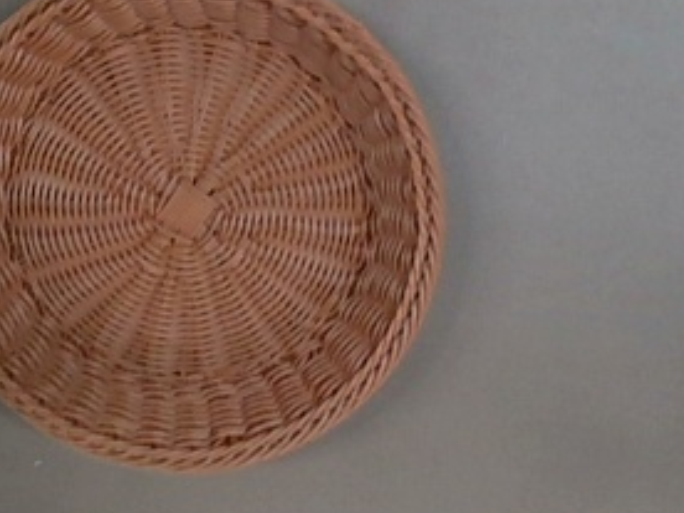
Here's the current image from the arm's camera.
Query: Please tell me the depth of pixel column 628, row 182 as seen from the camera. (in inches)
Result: Approximately 23.7 inches
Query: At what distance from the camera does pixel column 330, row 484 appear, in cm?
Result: Approximately 62.4 centimetres
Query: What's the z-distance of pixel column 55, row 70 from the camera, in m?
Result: Approximately 0.536 metres
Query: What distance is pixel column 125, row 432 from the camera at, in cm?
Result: Approximately 55.5 centimetres
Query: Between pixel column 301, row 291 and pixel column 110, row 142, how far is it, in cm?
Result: Approximately 14.4 centimetres
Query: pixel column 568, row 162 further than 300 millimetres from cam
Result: Yes
